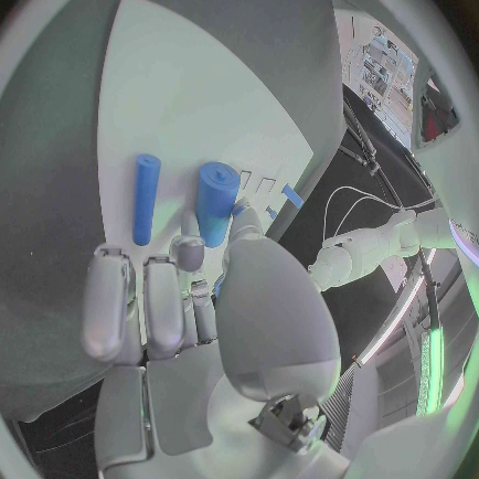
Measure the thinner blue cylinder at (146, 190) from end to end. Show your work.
Physical size: about 4.9 cm
Edge pixels: (142, 245), (149, 155)
Apparent size = sqrt((149 - 142)^2 + (245 - 155)^2) = 90 px
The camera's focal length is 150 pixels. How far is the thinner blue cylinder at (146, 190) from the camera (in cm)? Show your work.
Distance = focal length * physical size / apparent size = 150 * 4.9 / 90 = 8.2 cm
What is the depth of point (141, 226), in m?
0.087
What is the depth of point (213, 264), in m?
0.260
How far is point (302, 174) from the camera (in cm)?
33.4
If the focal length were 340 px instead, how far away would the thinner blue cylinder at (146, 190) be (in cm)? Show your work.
Distance = focal length * physical size / apparent size = 340 * 4.9 / 90 = 18.5 cm
